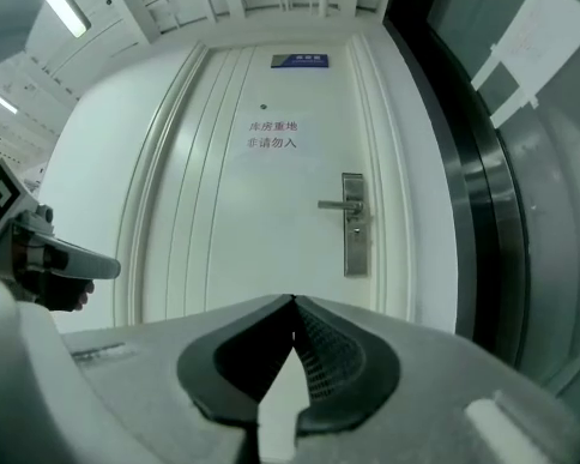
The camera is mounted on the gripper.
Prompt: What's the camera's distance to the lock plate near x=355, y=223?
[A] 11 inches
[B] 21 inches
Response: [B] 21 inches

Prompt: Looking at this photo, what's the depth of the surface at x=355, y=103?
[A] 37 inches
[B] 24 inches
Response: [B] 24 inches

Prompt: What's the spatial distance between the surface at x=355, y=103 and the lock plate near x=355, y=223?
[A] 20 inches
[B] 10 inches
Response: [A] 20 inches

